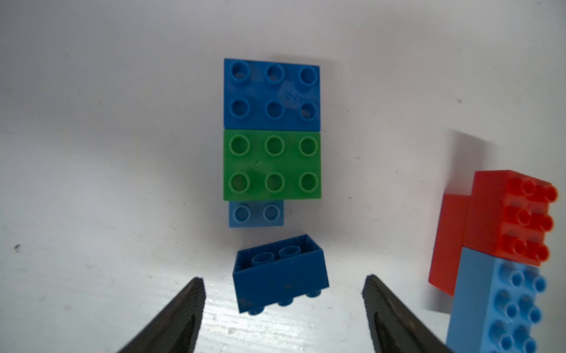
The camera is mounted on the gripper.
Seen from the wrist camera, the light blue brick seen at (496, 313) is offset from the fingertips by 11.8cm right.
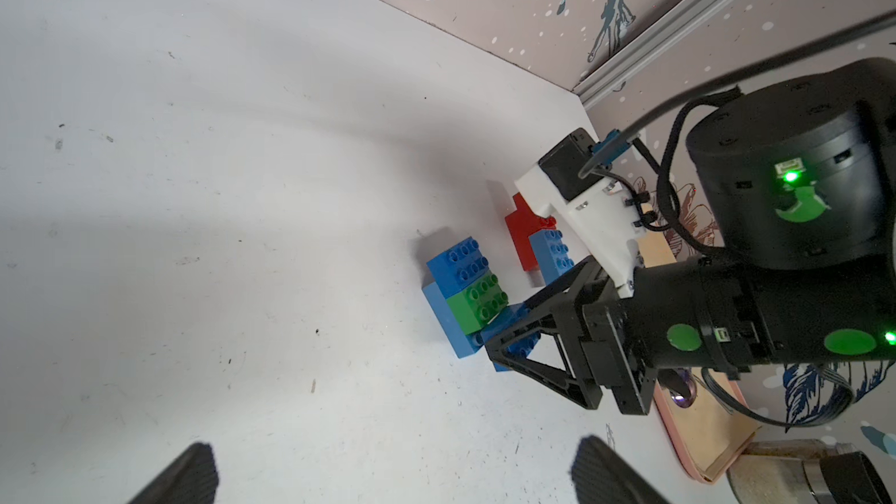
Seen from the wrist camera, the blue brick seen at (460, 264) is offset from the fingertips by 5.8cm right.
